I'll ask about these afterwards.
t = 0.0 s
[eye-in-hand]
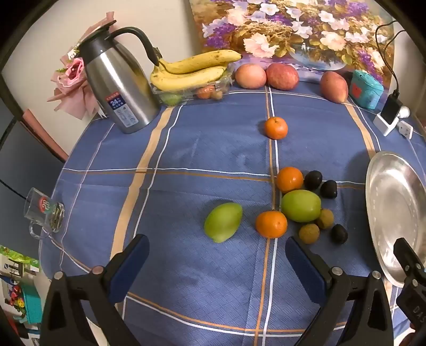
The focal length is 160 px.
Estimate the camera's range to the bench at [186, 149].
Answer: approximately 10.8 inches
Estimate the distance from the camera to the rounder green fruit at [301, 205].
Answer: approximately 6.5 inches
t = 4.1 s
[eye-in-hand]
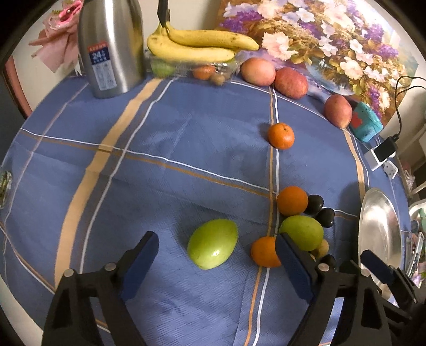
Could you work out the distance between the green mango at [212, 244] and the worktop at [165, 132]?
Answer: approximately 6.0 inches
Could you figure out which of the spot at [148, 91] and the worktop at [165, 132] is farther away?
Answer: the spot at [148, 91]
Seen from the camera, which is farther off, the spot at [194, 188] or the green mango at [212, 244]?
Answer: the spot at [194, 188]
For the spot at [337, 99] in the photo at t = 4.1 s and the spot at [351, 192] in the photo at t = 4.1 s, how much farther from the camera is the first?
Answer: approximately 1.3 inches
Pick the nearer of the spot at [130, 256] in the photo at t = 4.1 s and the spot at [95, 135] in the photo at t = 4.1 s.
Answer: the spot at [130, 256] in the photo at t = 4.1 s
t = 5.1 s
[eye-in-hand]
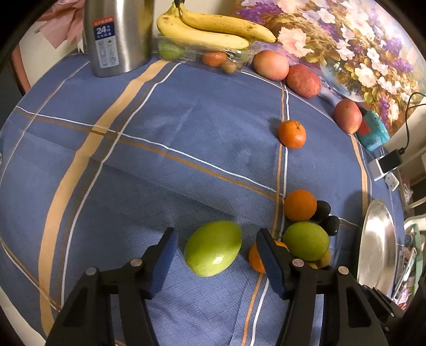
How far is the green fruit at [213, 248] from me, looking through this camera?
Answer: approximately 4.2 inches
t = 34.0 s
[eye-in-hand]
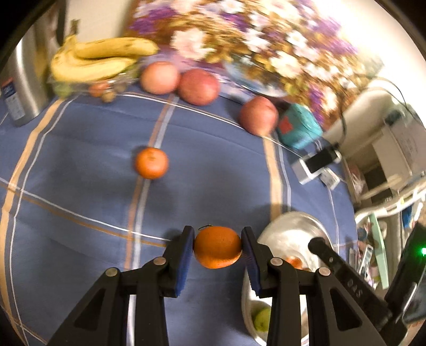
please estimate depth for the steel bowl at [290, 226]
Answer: approximately 9.6 inches
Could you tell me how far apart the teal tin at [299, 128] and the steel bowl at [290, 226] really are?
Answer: approximately 8.1 inches
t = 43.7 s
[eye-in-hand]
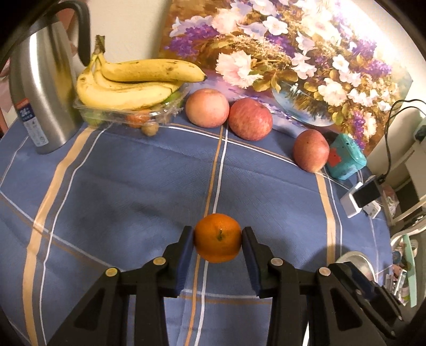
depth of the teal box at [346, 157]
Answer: approximately 10.0 inches
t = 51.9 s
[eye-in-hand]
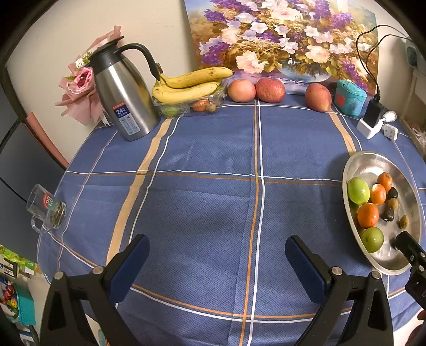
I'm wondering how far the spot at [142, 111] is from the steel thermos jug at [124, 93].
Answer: approximately 2.7 inches
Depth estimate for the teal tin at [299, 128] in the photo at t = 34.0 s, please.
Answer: approximately 11.8 inches
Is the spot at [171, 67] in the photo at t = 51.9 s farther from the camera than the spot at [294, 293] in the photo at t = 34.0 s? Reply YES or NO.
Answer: YES
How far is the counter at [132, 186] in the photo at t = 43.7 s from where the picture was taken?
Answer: approximately 7.1 inches
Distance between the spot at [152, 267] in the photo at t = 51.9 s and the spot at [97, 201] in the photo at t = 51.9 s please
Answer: approximately 8.1 inches
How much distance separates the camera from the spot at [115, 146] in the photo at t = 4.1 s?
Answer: approximately 7.2 inches
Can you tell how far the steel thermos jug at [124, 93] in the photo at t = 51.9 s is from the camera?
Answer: approximately 11.2 inches
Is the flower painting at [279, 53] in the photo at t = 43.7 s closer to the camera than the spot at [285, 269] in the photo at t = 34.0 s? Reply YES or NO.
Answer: NO
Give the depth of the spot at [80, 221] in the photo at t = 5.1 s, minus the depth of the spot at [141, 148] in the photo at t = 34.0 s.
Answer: -3.5 inches
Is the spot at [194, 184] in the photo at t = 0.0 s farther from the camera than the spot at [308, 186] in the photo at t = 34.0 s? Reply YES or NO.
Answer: NO
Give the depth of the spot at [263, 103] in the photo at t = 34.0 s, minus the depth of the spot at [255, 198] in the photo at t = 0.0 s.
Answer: 2.1 inches
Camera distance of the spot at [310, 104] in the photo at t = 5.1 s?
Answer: approximately 10.4 inches
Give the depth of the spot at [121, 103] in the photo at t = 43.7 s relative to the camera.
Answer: approximately 6.8 inches
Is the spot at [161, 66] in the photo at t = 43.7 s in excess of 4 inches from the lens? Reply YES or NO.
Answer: YES
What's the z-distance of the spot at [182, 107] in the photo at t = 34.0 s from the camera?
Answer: approximately 10.4 inches
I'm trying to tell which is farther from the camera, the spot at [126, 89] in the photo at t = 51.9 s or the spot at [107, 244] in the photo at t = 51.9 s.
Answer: the spot at [126, 89] in the photo at t = 51.9 s
